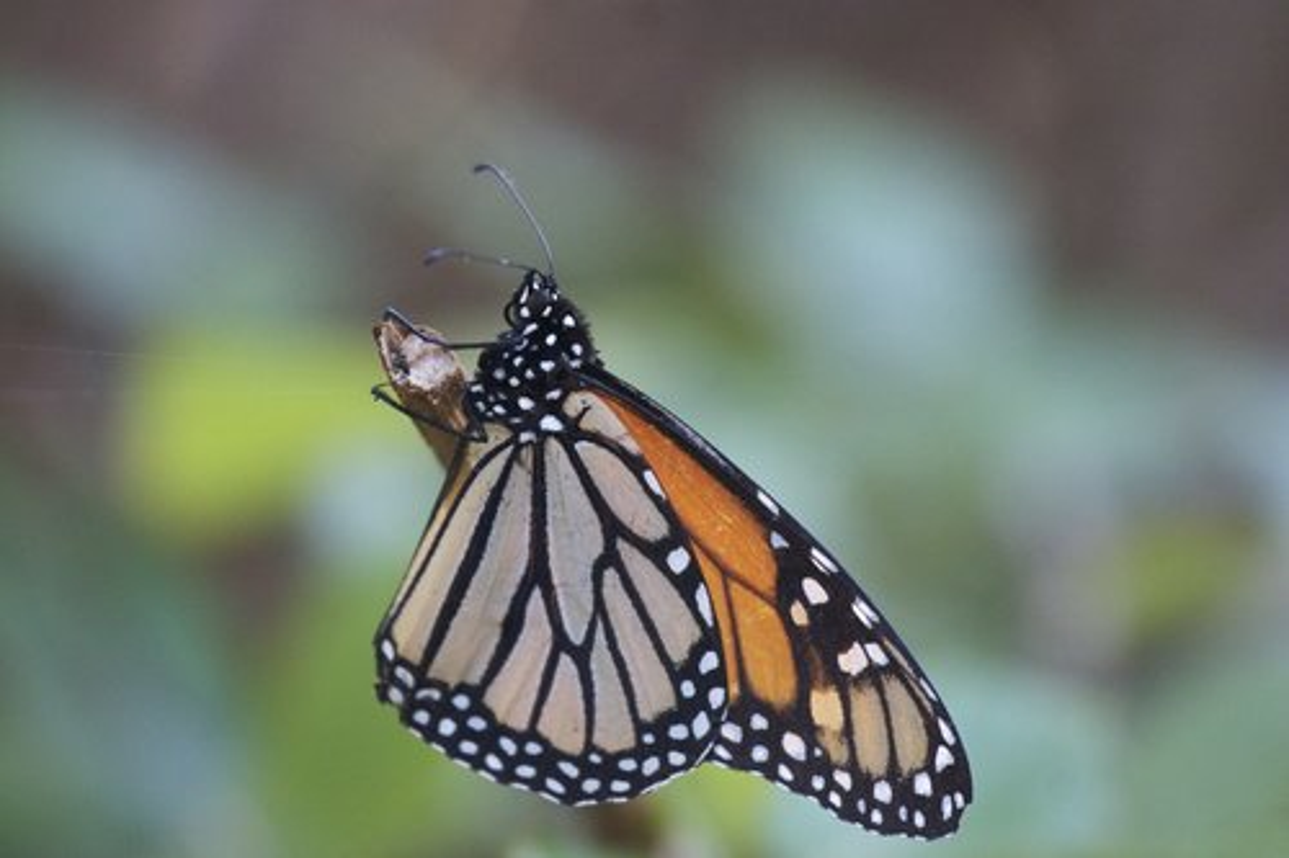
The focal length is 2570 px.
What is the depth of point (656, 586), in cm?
22.2
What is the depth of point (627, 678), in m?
0.223
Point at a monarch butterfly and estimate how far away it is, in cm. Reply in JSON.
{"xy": [635, 599], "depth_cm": 22.4}
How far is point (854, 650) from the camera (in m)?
0.209
